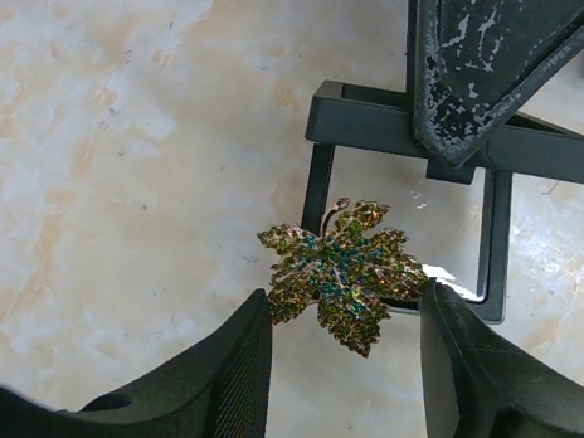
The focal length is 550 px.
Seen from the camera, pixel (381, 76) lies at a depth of 0.23 m.
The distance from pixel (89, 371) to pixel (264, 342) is 0.12 m.
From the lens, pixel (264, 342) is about 0.13 m away.
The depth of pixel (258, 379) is 0.12 m.
